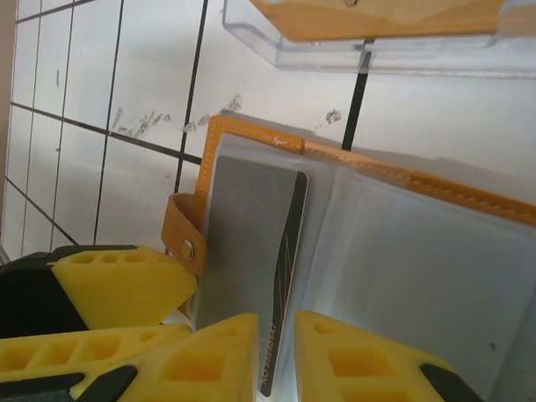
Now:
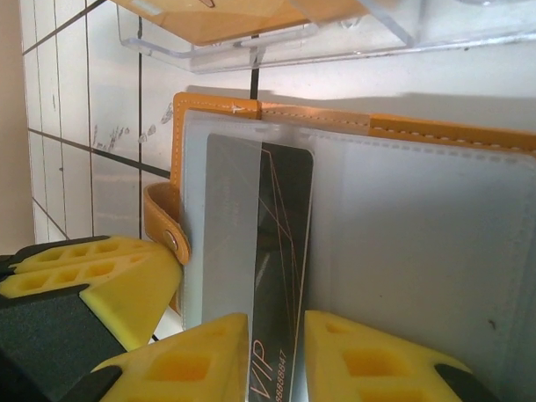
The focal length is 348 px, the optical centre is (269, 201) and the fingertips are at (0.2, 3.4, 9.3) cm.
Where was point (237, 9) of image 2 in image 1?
[379, 12]
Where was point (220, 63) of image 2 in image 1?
[318, 62]
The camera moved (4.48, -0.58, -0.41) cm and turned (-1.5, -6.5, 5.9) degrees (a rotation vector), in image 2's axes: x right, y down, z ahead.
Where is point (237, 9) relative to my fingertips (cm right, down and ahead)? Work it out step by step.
In image 1: (379, 12)
Lens distortion: small
With the camera's turn undone = (379, 12) rotated by (1.5, 6.5, -5.9) degrees = (404, -21)
Shift in x = 404 - 237 = 167 px
Pixels from centre = 404 - 269 = 135 px
Depth = (focal length * move right - pixels from centre * move ahead) / shift = (348 * 4.48 - 135 * (-0.41)) / 167 = (1559.04 - (-55.35)) / 167 = 1614.39 / 167 = 9.7 cm
Right of the camera = (x - centre x) * depth / focal length = (237 - 269) * 9.7 / 348 = -0.9 cm
Down from the camera = (y - centre y) * depth / focal length = (9 - 201) * 9.7 / 348 = -5.4 cm
From the fingertips = (right, down, depth) - fingertips = (-0.9, -5.4, 9.7) - (0.2, 3.4, 9.3) = (-1.1, -8.8, 0.4) cm
Would the fingertips close on that exact spot? no
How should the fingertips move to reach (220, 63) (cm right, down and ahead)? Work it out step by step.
In image 1: (318, 62)
Lens distortion: small
With the camera's turn undone = (318, 62) rotated by (1.5, 6.5, -5.9) degrees = (344, 42)
Shift in x = 344 - 220 = 124 px
Pixels from centre = 344 - 269 = 75 px
Depth = (focal length * move right - pixels from centre * move ahead) / shift = (348 * 4.48 - 75 * (-0.41)) / 124 = (1559.04 - (-30.75)) / 124 = 1589.79 / 124 = 12.8 cm
Right of the camera = (x - centre x) * depth / focal length = (220 - 269) * 12.8 / 348 = -1.8 cm
Down from the camera = (y - centre y) * depth / focal length = (63 - 201) * 12.8 / 348 = -5.1 cm
From the fingertips = (right, down, depth) - fingertips = (-1.8, -5.1, 12.8) - (0.2, 3.4, 9.3) = (-2.0, -8.5, 3.5) cm
Would the fingertips close on that exact spot? no
